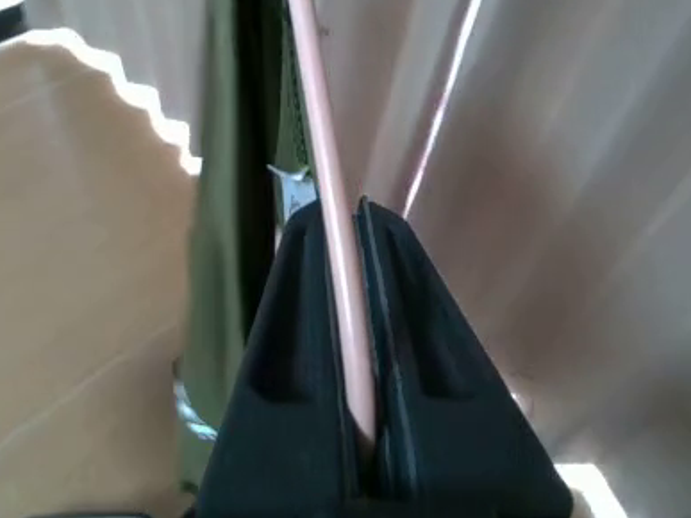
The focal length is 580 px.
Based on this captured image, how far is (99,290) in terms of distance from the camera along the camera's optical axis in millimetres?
1123

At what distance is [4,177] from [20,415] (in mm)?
567

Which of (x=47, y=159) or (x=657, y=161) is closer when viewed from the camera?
(x=657, y=161)

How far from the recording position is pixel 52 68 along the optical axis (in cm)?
139.0

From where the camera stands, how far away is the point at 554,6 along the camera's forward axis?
1.852 feet

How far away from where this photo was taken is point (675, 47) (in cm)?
53.2

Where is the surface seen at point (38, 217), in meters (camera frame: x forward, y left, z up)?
(1.202, 0.666, 0.090)

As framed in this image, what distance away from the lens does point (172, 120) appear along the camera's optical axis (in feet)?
4.206

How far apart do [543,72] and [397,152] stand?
0.255m

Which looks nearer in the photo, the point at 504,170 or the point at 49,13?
the point at 504,170

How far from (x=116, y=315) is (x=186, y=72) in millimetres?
490

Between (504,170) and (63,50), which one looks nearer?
(504,170)

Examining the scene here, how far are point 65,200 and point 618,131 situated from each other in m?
1.086

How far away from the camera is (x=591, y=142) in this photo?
0.645 m

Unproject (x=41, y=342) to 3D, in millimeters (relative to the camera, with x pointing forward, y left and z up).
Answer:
(1061, 578, -158)

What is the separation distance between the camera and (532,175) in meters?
0.723

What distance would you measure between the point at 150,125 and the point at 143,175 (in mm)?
150

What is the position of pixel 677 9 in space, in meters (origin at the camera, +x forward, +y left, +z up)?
(0.509, -0.283, 0.214)

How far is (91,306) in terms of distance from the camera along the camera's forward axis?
110.4cm

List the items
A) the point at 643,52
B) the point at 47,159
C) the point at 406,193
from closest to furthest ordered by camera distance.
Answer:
the point at 643,52
the point at 406,193
the point at 47,159

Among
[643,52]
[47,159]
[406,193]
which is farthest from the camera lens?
[47,159]

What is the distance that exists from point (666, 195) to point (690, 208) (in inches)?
1.01

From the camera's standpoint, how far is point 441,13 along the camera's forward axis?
63.0 cm
